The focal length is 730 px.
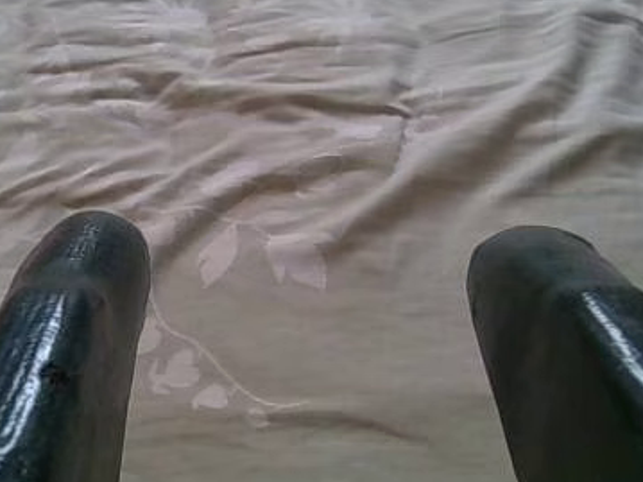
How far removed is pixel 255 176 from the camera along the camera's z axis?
40.3 centimetres

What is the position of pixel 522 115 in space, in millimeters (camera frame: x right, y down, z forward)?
(112, -71, 415)

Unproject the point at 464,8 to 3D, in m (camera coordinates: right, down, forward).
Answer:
(0.095, -0.156, 0.486)

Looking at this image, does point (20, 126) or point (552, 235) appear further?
point (20, 126)

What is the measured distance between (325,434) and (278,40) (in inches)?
10.99

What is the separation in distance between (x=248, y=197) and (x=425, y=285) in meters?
0.109

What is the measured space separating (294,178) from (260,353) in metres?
0.110

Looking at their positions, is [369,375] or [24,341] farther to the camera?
[369,375]

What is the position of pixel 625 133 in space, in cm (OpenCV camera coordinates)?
(16.4, -5.8, 40.1)

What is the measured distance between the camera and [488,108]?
1.381 feet

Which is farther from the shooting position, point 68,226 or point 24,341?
point 68,226

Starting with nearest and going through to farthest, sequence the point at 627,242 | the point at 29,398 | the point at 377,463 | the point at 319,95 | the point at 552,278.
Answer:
the point at 29,398 → the point at 552,278 → the point at 377,463 → the point at 627,242 → the point at 319,95

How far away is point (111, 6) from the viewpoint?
52.3 centimetres

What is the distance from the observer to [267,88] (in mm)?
450

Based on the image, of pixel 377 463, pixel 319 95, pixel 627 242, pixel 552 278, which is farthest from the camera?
pixel 319 95

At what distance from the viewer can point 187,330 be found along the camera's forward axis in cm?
34.4

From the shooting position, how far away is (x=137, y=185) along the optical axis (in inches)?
16.00

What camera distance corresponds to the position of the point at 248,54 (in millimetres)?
474

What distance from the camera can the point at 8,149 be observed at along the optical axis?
433 millimetres

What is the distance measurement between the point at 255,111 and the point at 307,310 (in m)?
0.149

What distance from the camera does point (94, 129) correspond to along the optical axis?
43.9 centimetres

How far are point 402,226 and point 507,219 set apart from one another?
5.3 centimetres

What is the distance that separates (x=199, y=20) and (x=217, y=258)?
0.217 metres
